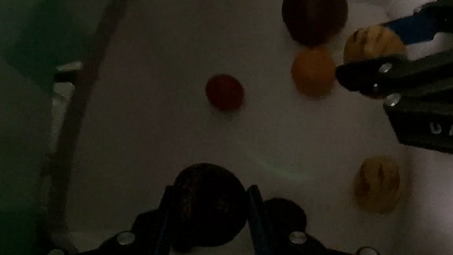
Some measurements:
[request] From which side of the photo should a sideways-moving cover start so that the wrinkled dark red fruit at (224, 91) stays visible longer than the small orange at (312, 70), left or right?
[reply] right
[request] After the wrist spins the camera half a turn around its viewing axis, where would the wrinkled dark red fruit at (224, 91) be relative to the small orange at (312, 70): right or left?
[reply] right
